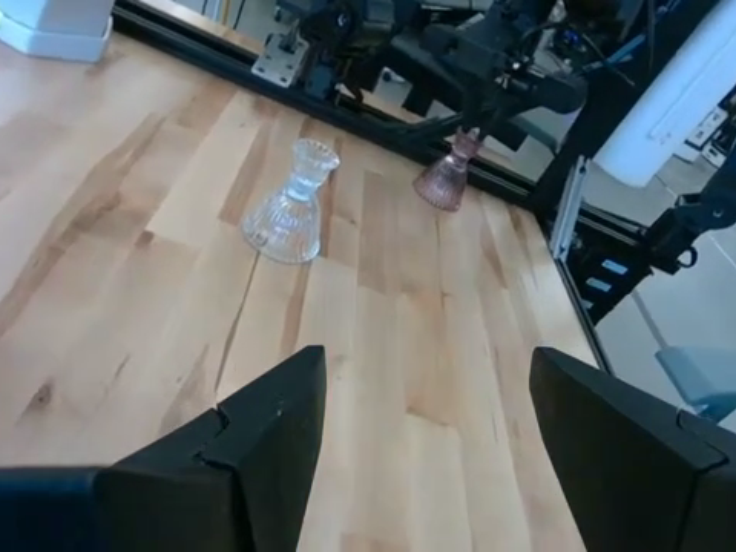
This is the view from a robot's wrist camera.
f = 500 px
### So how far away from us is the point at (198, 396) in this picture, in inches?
11.8 in

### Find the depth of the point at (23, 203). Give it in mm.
351 mm

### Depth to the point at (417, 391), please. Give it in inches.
14.8 in

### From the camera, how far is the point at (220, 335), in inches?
13.4 in

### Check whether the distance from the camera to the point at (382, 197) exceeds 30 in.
no

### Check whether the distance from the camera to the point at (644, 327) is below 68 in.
no

